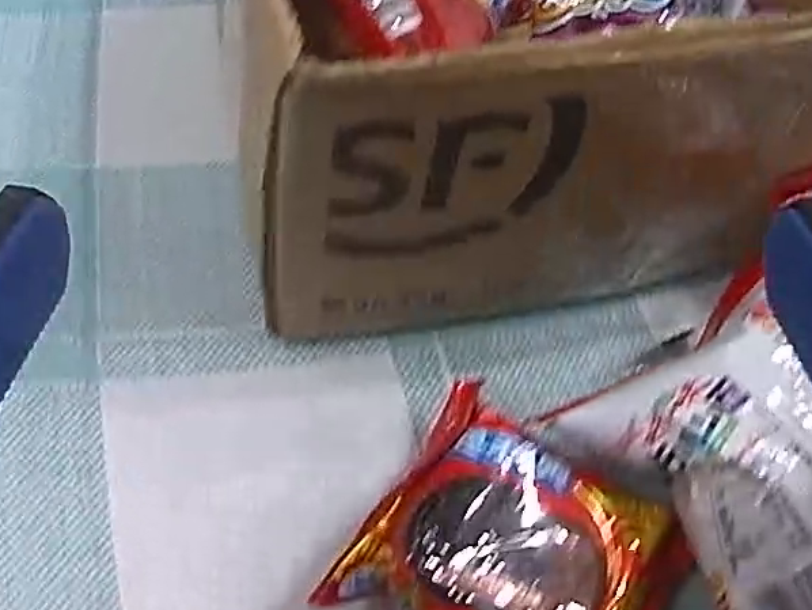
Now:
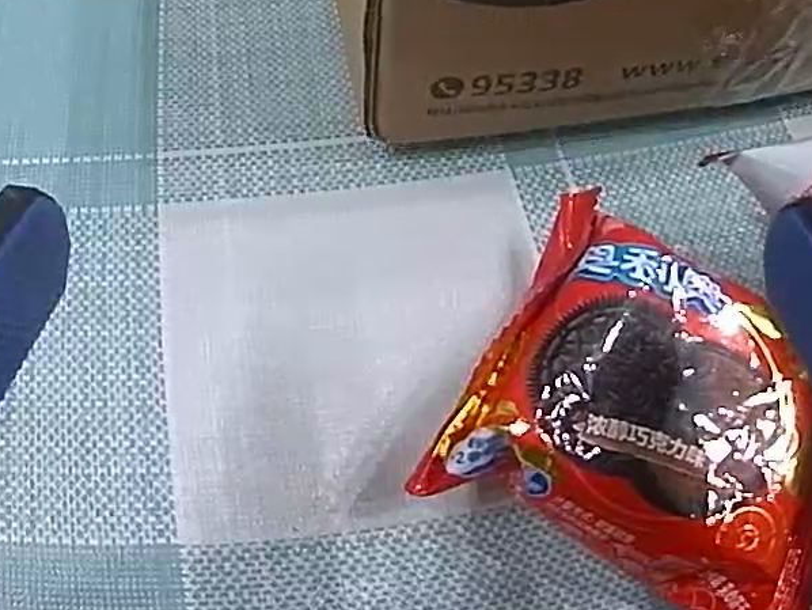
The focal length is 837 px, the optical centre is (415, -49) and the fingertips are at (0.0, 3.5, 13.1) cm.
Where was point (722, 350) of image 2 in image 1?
[564, 518]
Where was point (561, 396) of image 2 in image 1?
[430, 544]
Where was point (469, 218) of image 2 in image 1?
[359, 399]
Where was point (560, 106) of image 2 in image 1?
[432, 313]
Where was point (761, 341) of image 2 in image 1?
[595, 514]
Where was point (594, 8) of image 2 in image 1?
[454, 252]
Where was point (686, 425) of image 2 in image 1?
[529, 574]
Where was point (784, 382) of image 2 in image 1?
[612, 545]
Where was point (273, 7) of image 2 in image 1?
[192, 204]
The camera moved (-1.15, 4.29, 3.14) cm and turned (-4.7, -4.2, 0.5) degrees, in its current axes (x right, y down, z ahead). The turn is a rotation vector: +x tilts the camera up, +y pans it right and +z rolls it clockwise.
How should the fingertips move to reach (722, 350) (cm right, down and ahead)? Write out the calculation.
In image 1: (564, 518)
Lens distortion: too large to triangulate
Depth ≈ 12.2 cm
Right of the camera ≈ 5.1 cm
Down from the camera ≈ 6.7 cm
Offset = (right, down, depth) − fingertips = (5.1, 6.7, 12.2) − (0.0, 3.5, 13.1) = (5.1, 3.2, -0.9) cm
Between the fingers? no
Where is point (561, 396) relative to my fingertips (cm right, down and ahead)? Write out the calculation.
In image 1: (430, 544)
Lens distortion: too large to triangulate
Depth ≈ 11.7 cm
Right of the camera ≈ 2.3 cm
Down from the camera ≈ 7.0 cm
Offset = (right, down, depth) − fingertips = (2.3, 7.0, 11.7) − (0.0, 3.5, 13.1) = (2.3, 3.5, -1.4) cm
Between the fingers? no
